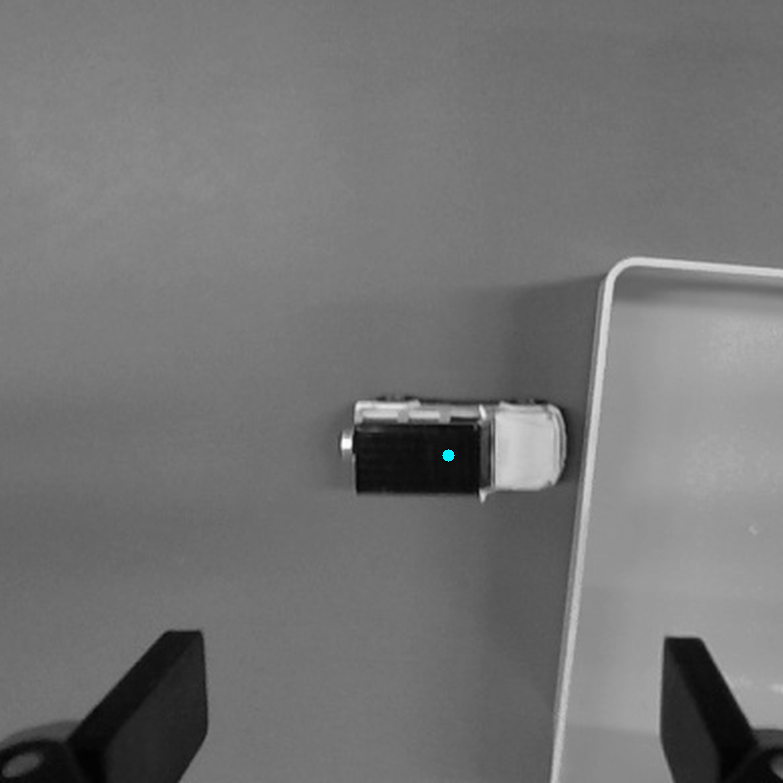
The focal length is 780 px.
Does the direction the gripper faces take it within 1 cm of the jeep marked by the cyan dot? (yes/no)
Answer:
No.
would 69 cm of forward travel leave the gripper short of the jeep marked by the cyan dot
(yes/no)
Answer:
No.
